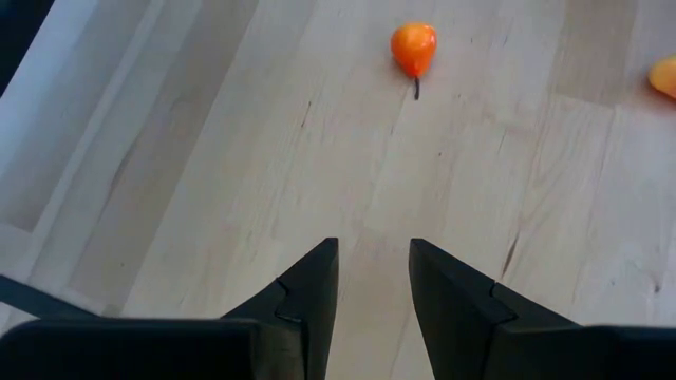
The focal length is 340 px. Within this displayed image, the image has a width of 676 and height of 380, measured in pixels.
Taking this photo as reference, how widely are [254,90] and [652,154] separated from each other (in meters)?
0.284

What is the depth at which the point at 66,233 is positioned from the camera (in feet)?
0.833

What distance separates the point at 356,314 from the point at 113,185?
0.206 meters

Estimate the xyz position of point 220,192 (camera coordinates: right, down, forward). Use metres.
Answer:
(-0.088, -0.001, 0.250)

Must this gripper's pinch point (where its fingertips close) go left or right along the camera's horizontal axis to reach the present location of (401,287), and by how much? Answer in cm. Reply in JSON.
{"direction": "right", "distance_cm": 3.0}

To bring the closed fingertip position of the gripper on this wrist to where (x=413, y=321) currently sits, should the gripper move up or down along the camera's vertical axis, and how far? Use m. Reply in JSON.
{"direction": "down", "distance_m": 0.063}

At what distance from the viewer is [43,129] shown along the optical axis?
27.5 centimetres

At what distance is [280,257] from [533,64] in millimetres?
230

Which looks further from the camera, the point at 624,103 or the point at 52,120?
the point at 52,120

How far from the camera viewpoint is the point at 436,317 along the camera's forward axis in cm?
8.2

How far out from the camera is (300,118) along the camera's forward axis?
256 mm

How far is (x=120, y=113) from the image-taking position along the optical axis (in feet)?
0.891

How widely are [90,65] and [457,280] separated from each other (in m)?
0.340

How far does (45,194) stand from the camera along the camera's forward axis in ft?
0.861

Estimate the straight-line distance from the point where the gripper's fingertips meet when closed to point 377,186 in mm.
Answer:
134

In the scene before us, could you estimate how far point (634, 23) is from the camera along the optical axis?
0.248m

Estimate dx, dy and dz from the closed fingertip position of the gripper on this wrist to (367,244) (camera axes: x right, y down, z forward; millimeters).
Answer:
(8, 15, 123)

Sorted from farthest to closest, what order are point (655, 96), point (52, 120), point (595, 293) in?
point (52, 120) > point (655, 96) > point (595, 293)

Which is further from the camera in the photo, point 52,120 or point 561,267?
point 52,120

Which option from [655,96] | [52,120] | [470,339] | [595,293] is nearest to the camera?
[470,339]

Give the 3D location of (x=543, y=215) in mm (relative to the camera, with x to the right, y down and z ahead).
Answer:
(134, 15, 225)

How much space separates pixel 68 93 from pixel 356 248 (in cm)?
27.0

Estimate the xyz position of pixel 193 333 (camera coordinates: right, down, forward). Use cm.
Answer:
(-1.5, 1.4, 3.5)

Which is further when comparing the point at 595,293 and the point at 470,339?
the point at 595,293

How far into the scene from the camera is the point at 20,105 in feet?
0.925

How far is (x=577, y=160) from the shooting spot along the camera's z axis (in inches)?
9.08

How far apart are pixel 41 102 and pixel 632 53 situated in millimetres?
460
